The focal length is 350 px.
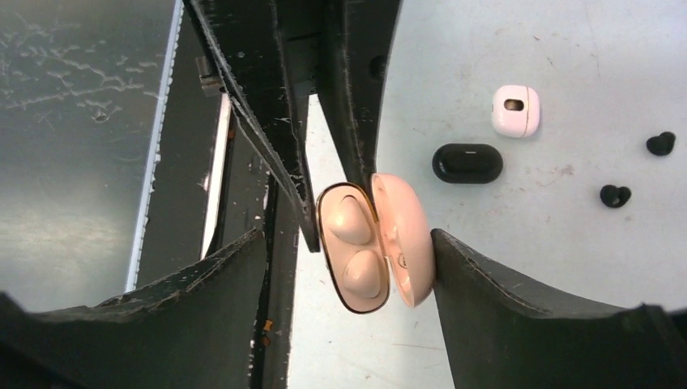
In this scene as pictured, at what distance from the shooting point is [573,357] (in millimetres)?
54

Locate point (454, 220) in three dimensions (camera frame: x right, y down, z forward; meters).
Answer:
(0.106, 0.024, 0.340)

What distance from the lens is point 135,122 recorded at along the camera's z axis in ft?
1.21

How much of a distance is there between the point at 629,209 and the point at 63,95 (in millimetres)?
601

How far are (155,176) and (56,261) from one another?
0.12 meters

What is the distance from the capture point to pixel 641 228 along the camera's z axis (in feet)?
1.09

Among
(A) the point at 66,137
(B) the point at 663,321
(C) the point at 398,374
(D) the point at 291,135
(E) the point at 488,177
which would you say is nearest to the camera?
(B) the point at 663,321

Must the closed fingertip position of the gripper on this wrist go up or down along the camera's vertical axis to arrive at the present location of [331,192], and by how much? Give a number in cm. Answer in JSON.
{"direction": "up", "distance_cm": 1.9}

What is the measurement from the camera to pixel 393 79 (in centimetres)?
37.5

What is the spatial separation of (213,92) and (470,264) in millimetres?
137

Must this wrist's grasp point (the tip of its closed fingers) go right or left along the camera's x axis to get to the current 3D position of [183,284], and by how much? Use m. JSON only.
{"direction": "left", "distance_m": 0.041}

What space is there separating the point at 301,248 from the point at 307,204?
0.659ft

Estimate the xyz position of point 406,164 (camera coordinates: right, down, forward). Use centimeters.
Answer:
(6.1, -3.1, 35.4)

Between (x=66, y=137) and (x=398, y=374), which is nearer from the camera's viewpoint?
(x=398, y=374)

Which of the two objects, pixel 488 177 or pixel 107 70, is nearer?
pixel 488 177

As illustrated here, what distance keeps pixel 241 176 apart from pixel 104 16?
0.26 metres

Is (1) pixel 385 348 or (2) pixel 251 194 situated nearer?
(1) pixel 385 348

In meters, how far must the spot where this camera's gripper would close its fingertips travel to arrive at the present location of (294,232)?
0.20

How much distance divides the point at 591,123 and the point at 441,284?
33.8 cm

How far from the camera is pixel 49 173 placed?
358mm

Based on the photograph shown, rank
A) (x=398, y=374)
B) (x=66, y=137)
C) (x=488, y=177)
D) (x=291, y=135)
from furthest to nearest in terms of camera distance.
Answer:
(x=66, y=137) > (x=488, y=177) > (x=398, y=374) > (x=291, y=135)

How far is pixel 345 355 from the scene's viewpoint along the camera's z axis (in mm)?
316

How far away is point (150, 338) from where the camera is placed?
0.06m

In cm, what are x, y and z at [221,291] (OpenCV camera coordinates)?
(-3.5, 2.7, 9.8)

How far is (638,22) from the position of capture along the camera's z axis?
1.257ft

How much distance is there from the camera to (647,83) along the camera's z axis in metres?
0.37

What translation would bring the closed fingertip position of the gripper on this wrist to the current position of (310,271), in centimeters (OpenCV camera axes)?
(-3.3, 5.5, 18.4)
